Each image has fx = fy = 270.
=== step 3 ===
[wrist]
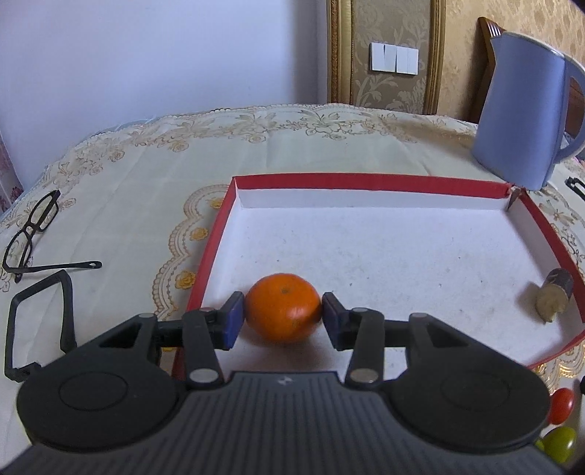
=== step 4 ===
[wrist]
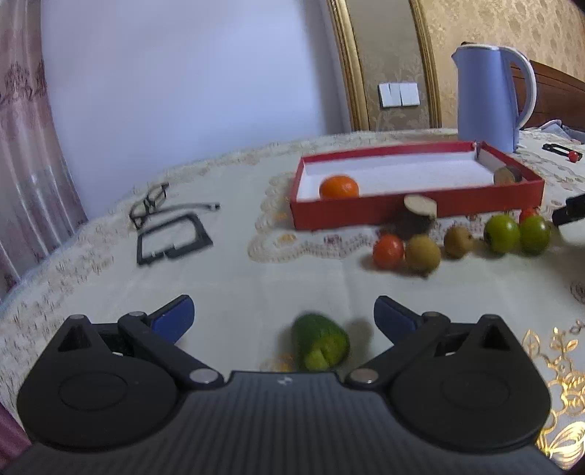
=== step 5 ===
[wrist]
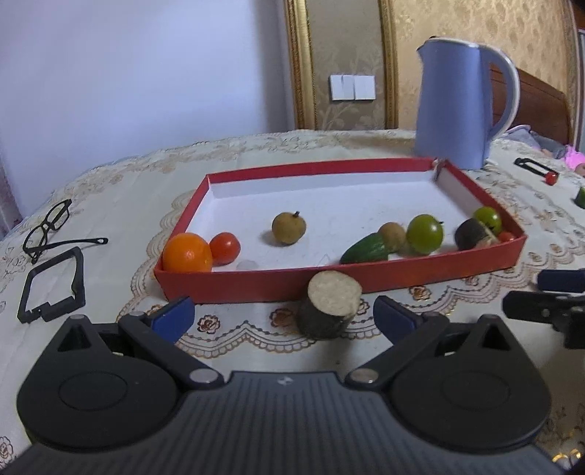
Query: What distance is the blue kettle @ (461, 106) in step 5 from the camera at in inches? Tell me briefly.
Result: Roughly 13.6 in from the viewpoint.
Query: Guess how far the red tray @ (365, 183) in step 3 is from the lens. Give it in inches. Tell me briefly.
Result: It's about 9.5 in away.
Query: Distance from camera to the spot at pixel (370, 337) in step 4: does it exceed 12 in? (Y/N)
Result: N.
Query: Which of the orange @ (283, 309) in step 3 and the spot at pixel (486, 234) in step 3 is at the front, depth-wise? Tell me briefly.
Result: Going with the orange @ (283, 309) in step 3.
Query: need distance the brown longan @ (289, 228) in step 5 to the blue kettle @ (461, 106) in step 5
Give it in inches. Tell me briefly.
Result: About 14.4 in.
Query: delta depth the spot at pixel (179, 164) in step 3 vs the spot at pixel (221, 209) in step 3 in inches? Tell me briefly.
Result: Estimated 5.1 in.
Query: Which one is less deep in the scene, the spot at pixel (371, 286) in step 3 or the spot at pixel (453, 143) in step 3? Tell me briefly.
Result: It looks like the spot at pixel (371, 286) in step 3 is nearer.
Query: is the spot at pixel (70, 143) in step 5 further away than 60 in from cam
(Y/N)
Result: N.
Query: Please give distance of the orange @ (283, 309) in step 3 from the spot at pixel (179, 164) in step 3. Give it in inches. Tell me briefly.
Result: Looks like 11.1 in.
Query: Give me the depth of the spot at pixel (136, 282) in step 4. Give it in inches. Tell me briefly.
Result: Its depth is about 9.7 in.
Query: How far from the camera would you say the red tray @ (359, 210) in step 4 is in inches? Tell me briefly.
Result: Close to 10.1 in.
